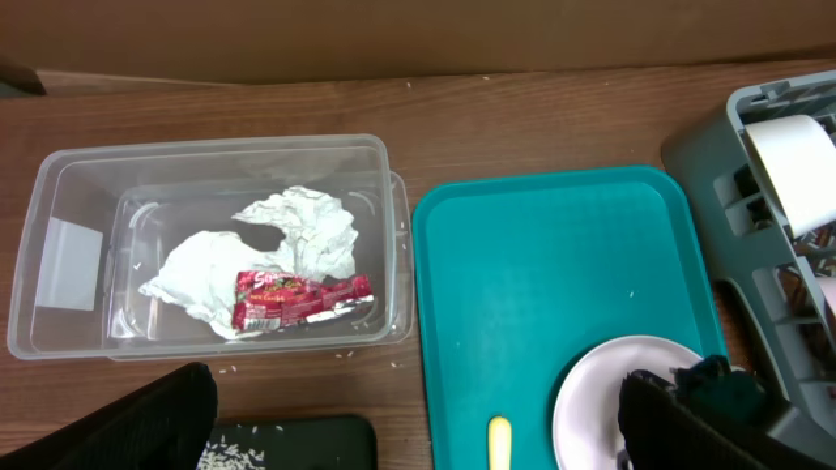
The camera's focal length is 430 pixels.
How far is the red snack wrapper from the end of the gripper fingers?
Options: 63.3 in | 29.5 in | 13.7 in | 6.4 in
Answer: 13.7 in
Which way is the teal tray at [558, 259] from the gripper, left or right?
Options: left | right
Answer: right
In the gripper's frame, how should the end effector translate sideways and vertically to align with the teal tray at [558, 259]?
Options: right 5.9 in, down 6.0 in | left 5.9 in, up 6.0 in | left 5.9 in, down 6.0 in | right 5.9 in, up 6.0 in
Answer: right 5.9 in, down 6.0 in
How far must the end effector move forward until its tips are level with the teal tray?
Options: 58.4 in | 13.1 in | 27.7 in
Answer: 13.1 in
